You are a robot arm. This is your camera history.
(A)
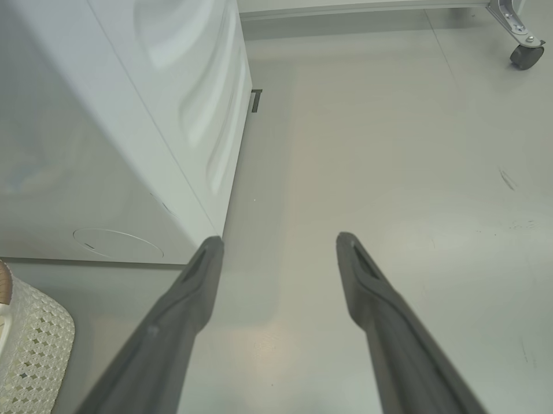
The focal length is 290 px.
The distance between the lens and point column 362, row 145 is 53.1 centimeters.
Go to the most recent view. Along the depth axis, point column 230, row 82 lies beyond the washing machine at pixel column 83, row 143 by 25.8 centimeters.
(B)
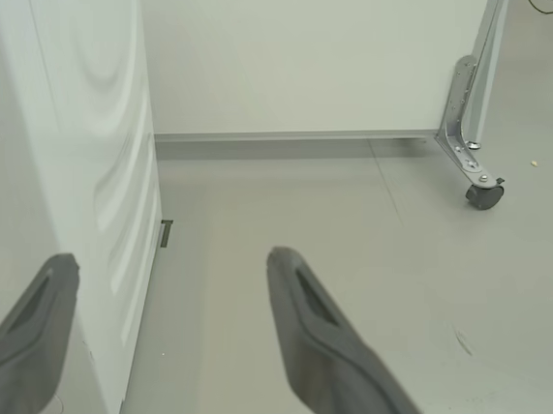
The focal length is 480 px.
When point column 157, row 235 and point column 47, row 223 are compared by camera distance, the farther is point column 157, row 235.
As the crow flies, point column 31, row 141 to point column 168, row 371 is 43.6 centimeters.
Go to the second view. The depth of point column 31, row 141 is 30.5 centimeters.
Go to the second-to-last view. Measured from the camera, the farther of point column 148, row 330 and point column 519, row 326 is point column 519, row 326.
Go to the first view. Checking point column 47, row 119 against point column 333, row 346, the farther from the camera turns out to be point column 333, row 346.
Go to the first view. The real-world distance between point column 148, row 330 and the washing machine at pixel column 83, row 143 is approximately 18.0 centimeters.
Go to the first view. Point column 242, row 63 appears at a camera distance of 55.2 centimeters.
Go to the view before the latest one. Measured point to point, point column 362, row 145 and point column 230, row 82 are 25.7 centimeters apart.
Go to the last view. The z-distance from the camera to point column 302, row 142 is 116.4 centimeters.
